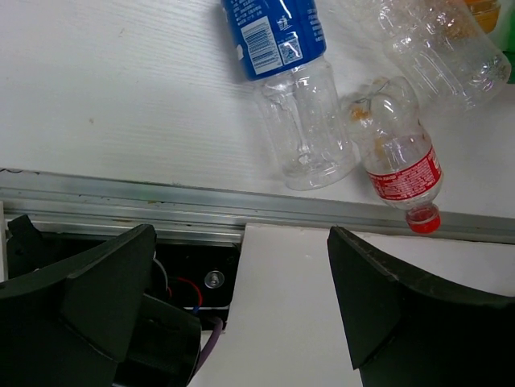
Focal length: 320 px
> Rebuilding this photo as paper cutout layers, should the red cap located at (422,219) be placed in front of the blue-labelled bottle located at (278,34)?
No.
> From the camera's view, a person staring at the red cap located at (422,219) hears 'look at the blue-labelled bottle located at (278,34)'. Which way do they turn, right or left?
Left.
> Suppose a calibration error shifted a marker from the red cap located at (422,219) to the blue-labelled bottle located at (278,34). In which direction is the shift, left or right?
Left.
> Would the red cap located at (422,219) need a longer hook than the blue-labelled bottle located at (278,34) to pull it in to the camera?
Yes.
> Should a planner that only sees the left half of the picture be able to grasp the red-labelled bottle located at (399,160)?
No.
> The red-labelled bottle located at (399,160) sits toward which compass direction, east or west, if this photo was taken with the camera level and looking south?
West.
